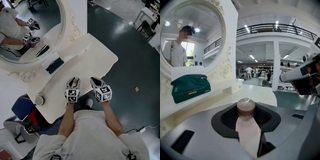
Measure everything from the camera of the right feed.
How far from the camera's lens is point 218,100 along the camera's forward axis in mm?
279

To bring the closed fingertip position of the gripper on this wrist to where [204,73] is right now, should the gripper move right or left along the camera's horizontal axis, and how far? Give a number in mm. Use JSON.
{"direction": "left", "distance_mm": 191}

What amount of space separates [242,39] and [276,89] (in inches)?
118.38

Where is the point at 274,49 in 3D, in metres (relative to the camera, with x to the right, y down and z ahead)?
(1.426, -1.312, 1.472)

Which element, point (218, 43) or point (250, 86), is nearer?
point (250, 86)

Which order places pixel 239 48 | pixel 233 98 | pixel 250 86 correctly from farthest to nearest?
pixel 239 48 > pixel 250 86 > pixel 233 98

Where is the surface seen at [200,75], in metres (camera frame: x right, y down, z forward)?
(-0.175, -0.021, 0.180)

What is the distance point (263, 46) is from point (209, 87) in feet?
10.595

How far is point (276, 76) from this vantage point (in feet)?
5.499

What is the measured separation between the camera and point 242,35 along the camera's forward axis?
1961 mm

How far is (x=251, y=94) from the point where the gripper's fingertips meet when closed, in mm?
261

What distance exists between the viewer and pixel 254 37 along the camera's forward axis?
67.68 inches

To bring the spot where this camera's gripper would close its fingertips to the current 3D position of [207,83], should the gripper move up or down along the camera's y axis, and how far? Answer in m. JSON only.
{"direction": "up", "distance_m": 0.036}

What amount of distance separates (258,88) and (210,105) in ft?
1.441

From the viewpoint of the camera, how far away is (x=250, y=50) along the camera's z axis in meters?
3.096

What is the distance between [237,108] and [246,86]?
453 millimetres

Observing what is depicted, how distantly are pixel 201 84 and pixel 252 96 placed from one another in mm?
313

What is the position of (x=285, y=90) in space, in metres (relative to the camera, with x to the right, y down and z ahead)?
(2.437, 0.603, 1.888)

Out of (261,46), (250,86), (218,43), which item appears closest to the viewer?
(250,86)

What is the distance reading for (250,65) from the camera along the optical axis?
4606 millimetres

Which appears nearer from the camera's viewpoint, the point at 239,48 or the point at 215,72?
the point at 215,72

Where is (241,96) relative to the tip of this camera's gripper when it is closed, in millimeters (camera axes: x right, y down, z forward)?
(-9, 65, 226)

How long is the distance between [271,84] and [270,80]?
68.2 centimetres

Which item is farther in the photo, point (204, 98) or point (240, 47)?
point (240, 47)

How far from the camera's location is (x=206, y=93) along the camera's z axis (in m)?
0.186

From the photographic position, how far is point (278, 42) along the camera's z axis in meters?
1.372

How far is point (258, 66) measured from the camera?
14.070 ft
